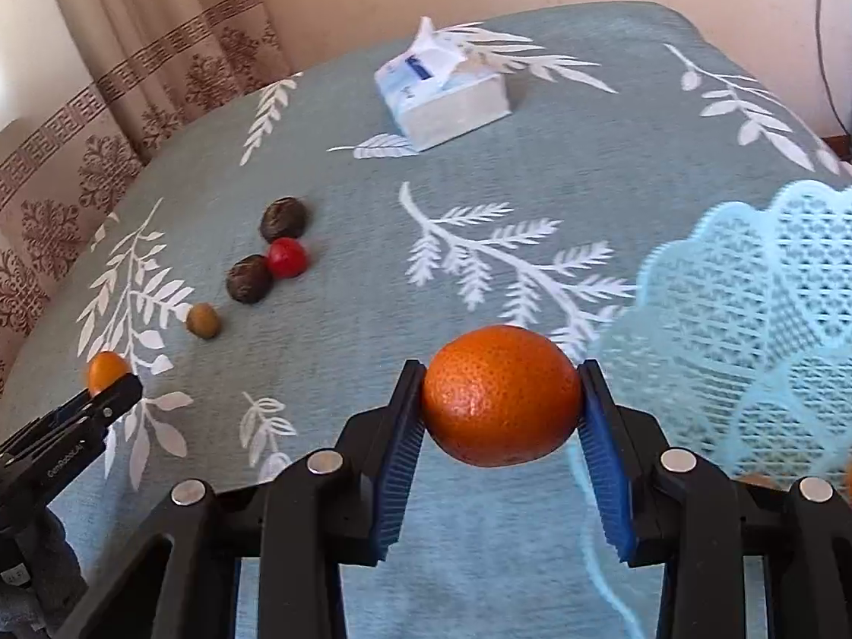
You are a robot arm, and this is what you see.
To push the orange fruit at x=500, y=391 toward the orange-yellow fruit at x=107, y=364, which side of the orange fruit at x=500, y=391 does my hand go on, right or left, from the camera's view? Right.
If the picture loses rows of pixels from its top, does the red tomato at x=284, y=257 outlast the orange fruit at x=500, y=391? No.
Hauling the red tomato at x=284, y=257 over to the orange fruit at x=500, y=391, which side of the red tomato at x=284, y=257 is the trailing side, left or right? Left.
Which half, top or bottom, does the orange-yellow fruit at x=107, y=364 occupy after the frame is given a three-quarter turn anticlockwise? Top.
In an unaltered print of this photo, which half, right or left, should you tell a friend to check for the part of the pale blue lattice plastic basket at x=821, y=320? Right.
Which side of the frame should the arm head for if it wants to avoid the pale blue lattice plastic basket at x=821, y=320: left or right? Left.
